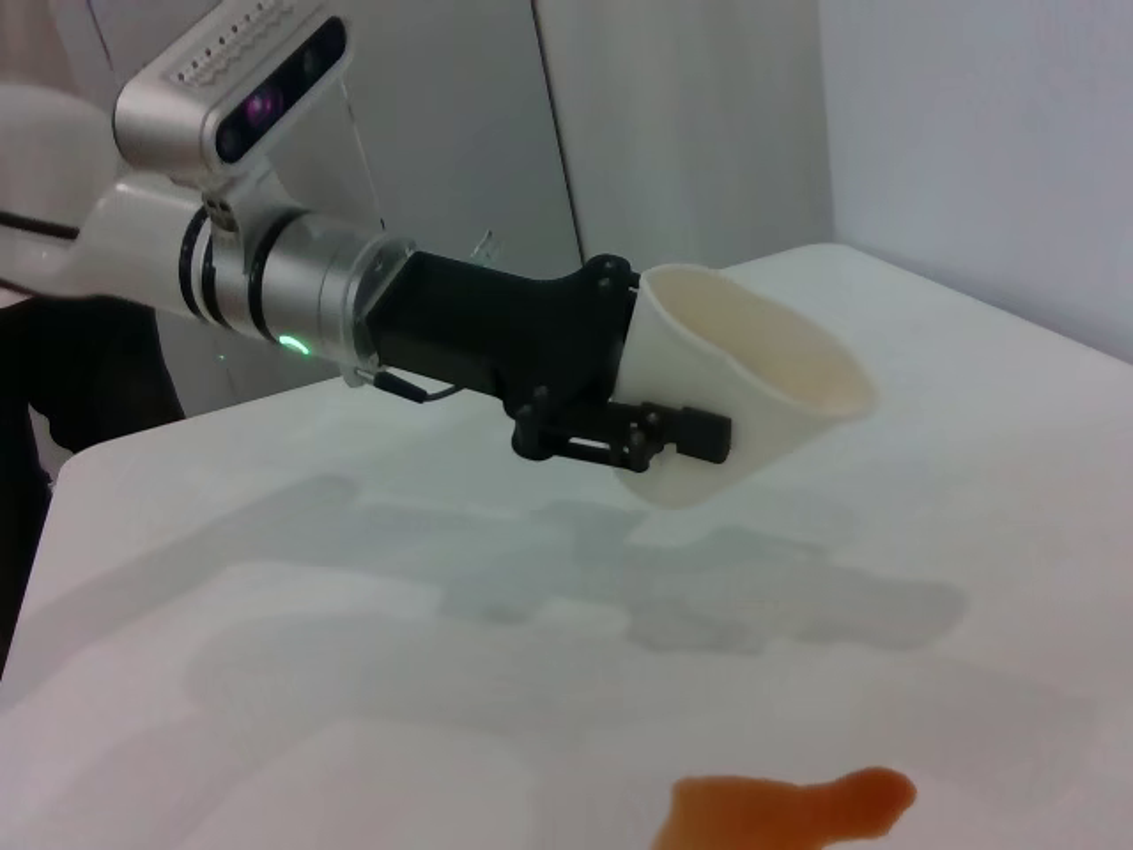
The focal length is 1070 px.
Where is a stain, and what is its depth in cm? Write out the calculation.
Position in the image: (788, 811)
Endpoints: (666, 818), (910, 805)
Size in pixels = √((910 - 666)² + (818 - 805)²) = 244 px
True size ≈ 8.1 cm
Distance = focal length · true size / size in pixels = 1070 · 8.1 / 244 = 35.5 cm
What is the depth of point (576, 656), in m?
0.45
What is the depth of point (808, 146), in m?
0.91
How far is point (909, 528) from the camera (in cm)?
49.7
